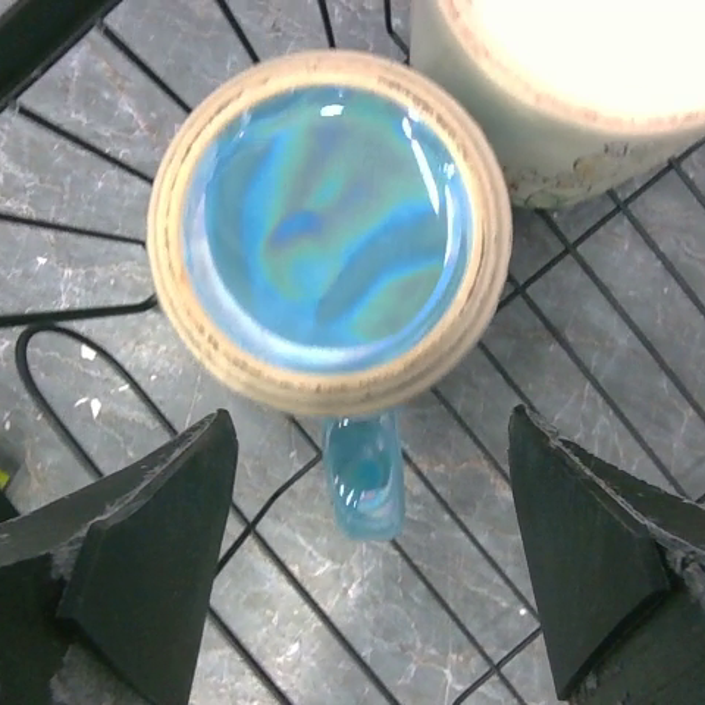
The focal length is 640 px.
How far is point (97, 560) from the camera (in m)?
0.076
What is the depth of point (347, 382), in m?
0.140
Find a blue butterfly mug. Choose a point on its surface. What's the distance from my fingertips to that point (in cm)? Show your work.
Where the fingertips would meet: at (370, 426), depth ≈ 15.0 cm
Blue butterfly mug: at (331, 212), depth ≈ 14.0 cm
Forward = object depth - fingertip depth = 14.0 - 15.0 = -1.0 cm
Right of the fingertips ≈ -0.9 cm
Down from the fingertips ≈ -4.8 cm
Distance = sqrt(forward^2 + right^2 + down^2) = sqrt((-1.0)^2 + (-0.9)^2 + (-4.8)^2) = 5.0 cm
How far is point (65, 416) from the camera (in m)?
0.287
